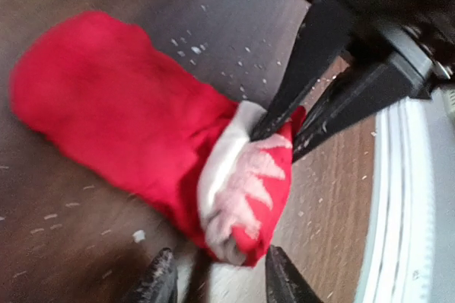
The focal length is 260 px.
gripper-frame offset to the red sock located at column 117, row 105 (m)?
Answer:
left by 0.050, up by 0.047 and forward by 0.047
